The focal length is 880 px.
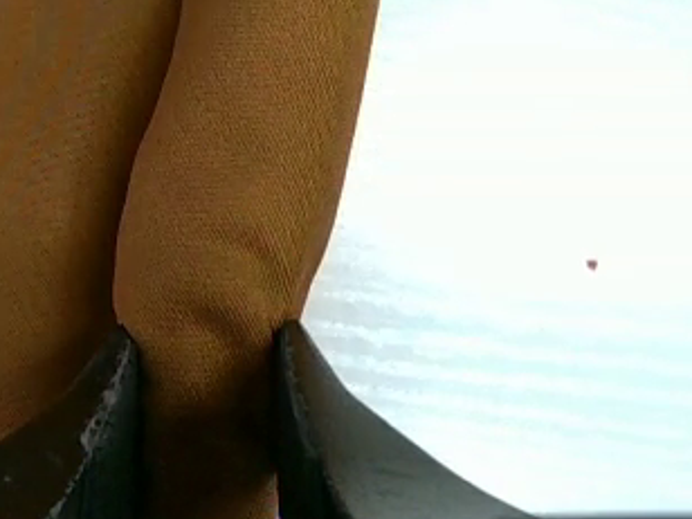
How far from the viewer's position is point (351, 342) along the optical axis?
0.533ft

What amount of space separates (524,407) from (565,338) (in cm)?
1.5

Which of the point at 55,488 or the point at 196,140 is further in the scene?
the point at 196,140

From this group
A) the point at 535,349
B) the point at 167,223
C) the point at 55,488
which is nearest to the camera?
the point at 55,488

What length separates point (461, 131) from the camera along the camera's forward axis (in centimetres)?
16.6

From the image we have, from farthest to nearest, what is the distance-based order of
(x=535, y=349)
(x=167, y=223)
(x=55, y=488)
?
(x=535, y=349) → (x=167, y=223) → (x=55, y=488)

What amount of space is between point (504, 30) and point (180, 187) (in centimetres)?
7.0

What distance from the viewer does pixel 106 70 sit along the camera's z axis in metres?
0.15

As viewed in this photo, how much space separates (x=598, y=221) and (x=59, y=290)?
0.10 m

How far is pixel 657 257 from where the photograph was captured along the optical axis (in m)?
0.17

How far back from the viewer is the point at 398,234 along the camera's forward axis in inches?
6.45

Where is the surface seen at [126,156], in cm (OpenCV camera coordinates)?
(-3.9, -1.9, 15.4)

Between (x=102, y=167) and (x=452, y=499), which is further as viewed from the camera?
(x=102, y=167)

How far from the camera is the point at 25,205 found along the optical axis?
0.15 meters

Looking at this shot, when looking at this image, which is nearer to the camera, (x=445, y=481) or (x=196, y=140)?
(x=445, y=481)

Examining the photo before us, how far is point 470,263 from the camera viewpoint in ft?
0.55

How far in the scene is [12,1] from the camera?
14.9cm

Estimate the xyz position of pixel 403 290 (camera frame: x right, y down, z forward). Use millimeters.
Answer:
(10, 6, 164)

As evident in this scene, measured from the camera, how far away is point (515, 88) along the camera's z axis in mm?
168

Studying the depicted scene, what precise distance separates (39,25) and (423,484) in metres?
0.11

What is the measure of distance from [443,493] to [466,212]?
8.8 centimetres

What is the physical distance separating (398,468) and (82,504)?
0.104 feet

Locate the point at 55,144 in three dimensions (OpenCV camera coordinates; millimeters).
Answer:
(-52, -20, 151)
